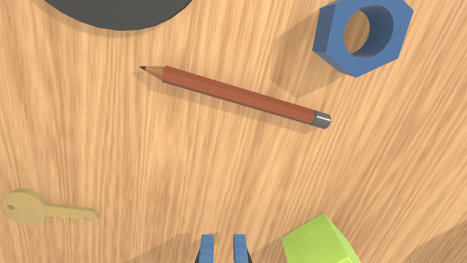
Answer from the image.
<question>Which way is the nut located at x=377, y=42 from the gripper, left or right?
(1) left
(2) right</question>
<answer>2</answer>
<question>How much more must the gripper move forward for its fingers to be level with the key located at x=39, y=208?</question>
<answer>0.9 cm</answer>
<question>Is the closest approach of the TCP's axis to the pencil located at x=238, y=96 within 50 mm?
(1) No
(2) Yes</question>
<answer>1</answer>
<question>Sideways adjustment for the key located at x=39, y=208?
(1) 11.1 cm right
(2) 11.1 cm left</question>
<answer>2</answer>
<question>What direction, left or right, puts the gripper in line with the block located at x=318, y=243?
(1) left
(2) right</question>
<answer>2</answer>
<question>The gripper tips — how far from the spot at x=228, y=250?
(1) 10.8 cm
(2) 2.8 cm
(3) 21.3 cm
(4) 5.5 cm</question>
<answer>2</answer>
